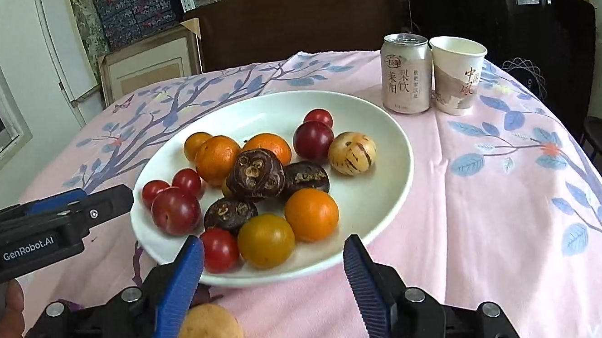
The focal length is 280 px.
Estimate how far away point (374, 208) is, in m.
0.196
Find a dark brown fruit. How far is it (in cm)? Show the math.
Position in the image: (256, 174)
Edges: (229, 175), (284, 175)
Span in the image = 284 - 229 = 55 px
Actual span: about 4.1 cm
Distance = focal length * actual span / span in the image = 280 * 4.1 / 55 = 20.9 cm
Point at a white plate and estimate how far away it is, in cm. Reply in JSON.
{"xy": [273, 110], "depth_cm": 33.7}
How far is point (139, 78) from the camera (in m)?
1.196
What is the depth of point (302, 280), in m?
0.179
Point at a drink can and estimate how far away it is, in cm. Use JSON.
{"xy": [405, 74], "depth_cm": 27.6}
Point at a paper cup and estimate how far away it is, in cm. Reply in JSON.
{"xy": [457, 74], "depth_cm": 24.8}
